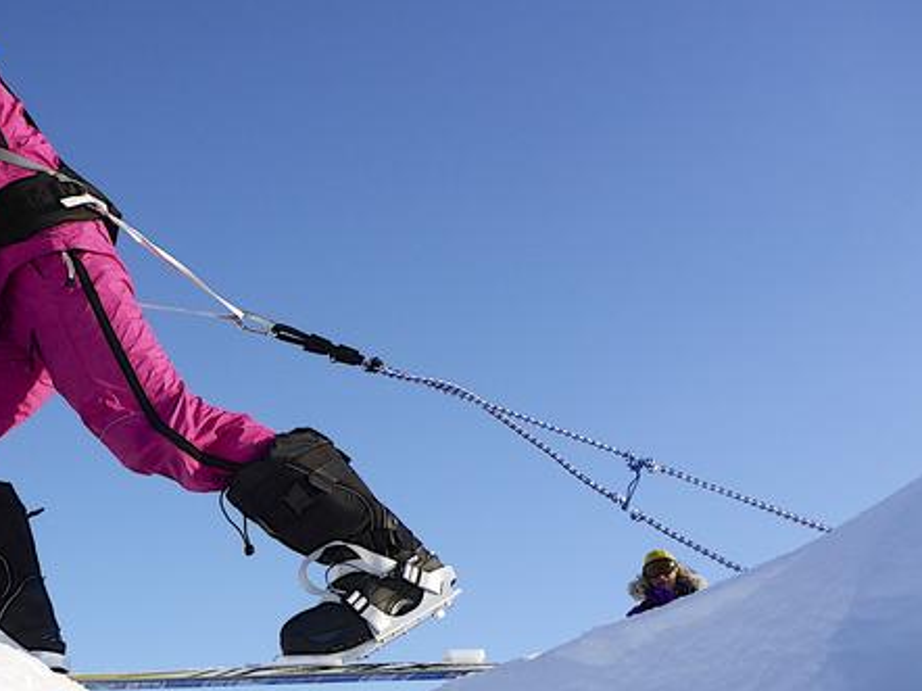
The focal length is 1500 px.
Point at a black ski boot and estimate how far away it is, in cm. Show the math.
Position in the image: (341, 545)
Edge pixels: (272, 445), (399, 633)
Apparent span = sqrt((399 - 272)^2 + (633 - 445)^2) = 227 px
Actual span ≈ 47.2 cm
Depth = focal length * actual span / apparent span = 1500 * 47.2 / 227 = 311.9 cm
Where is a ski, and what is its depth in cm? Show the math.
Position in the image: (288, 675)
Edge pixels: (76, 679), (493, 666)
Apparent span = sqrt((493 - 76)^2 + (679 - 666)^2) = 417 px
Actual span ≈ 87.6 cm
Depth = focal length * actual span / apparent span = 1500 * 87.6 / 417 = 315.1 cm
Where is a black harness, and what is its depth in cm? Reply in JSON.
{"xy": [7, 224], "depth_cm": 316.0}
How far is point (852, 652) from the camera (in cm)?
186.9
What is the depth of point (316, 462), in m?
3.10
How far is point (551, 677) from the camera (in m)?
2.11
